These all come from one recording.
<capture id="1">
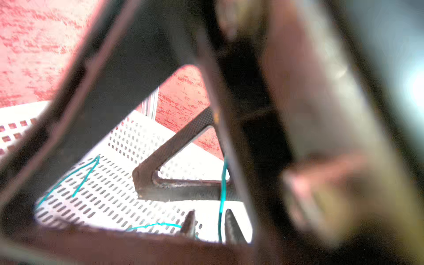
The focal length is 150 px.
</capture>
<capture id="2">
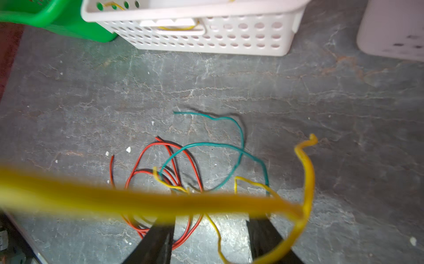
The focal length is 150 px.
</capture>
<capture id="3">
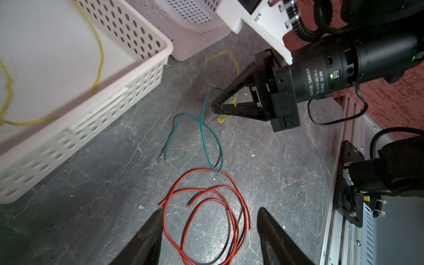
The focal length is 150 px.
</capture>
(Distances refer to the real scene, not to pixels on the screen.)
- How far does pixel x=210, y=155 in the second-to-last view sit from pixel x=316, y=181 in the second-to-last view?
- My estimate is 11.7 cm.
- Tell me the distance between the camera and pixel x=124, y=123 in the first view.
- 30.1 cm.
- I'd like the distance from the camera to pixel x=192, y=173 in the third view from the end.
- 27.4 cm, roughly.
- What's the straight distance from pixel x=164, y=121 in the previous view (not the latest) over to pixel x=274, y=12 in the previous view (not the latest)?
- roughly 17.6 cm
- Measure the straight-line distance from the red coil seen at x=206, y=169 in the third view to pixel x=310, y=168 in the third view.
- I'd say 25.2 cm.
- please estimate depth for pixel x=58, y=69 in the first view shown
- It's 24.7 cm away.
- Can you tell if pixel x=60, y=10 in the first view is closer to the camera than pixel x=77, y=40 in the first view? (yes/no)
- Yes
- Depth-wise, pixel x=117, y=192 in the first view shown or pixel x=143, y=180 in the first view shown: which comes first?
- I'd say pixel x=143, y=180 in the first view shown.
